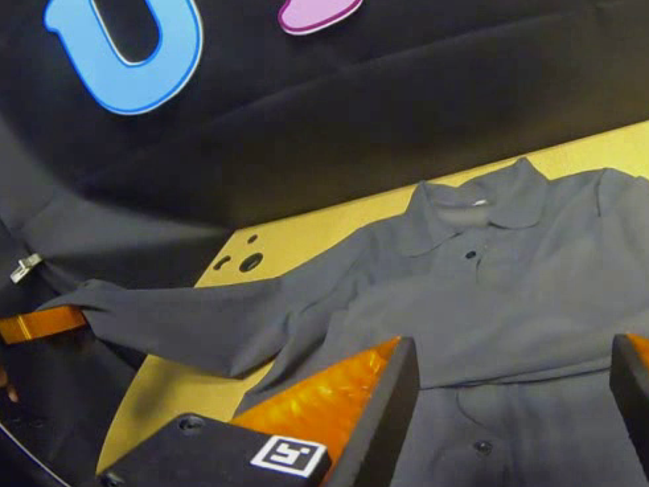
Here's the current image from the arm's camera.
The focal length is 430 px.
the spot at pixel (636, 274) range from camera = 28.2 cm
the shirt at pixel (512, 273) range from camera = 39.8 cm
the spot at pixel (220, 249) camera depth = 89.8 cm
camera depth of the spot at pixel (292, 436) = 10.4 cm
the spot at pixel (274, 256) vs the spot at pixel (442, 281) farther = the spot at pixel (274, 256)
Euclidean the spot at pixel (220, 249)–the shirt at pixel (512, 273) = 64.8 cm
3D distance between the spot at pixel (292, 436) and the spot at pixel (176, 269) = 89.2 cm
